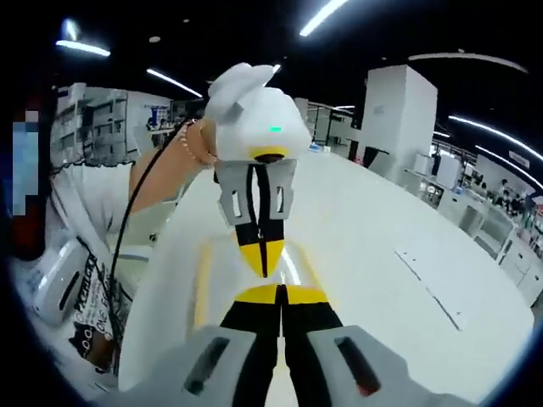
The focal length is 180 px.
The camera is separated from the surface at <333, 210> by 53.4cm.
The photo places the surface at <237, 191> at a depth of 16.3cm.
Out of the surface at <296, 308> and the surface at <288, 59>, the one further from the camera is the surface at <288, 59>.
